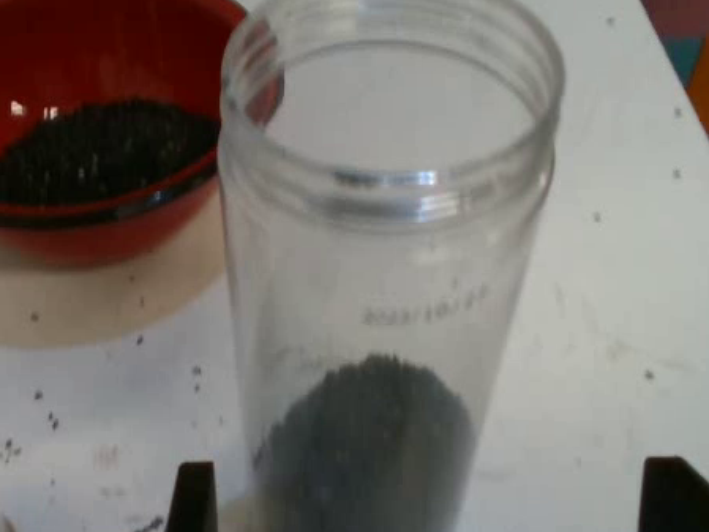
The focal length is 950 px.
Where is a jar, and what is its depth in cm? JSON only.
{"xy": [381, 291], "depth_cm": 17.7}
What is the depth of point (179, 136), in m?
0.382
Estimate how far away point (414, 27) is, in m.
0.202
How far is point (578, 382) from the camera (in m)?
0.342
